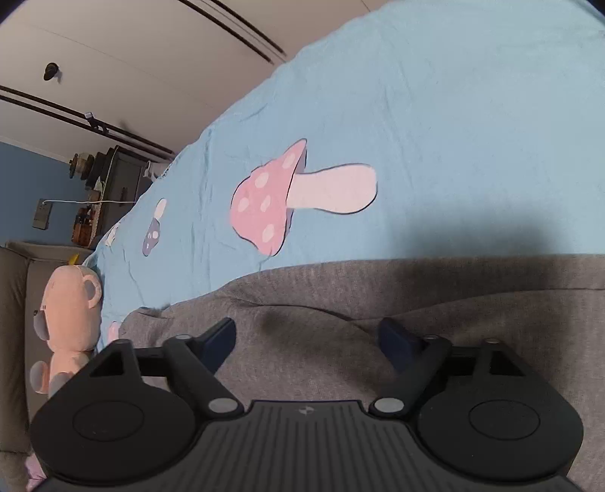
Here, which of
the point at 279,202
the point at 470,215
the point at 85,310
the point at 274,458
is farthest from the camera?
the point at 85,310

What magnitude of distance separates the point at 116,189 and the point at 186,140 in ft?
1.403

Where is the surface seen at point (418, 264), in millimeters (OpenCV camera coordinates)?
(59, 4, 143)

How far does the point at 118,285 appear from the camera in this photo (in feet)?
1.718

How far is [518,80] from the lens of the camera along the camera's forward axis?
123mm

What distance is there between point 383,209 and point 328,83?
154 millimetres

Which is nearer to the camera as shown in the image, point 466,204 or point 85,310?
point 466,204

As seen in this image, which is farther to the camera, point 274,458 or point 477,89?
point 477,89

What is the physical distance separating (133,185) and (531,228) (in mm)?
1468

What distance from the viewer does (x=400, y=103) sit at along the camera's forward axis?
0.183 meters

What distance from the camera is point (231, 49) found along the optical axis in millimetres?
842

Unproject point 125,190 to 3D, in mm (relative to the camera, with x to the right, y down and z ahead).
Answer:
(-867, -319, 1125)

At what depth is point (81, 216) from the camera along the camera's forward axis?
3.589ft

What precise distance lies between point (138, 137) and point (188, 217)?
3.888 ft

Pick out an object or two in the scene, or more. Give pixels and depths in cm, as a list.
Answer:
- pants [321,303]: 16.2 cm

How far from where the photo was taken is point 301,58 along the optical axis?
11.13 inches

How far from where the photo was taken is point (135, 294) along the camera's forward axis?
43.9cm

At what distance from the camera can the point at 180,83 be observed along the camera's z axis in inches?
36.81
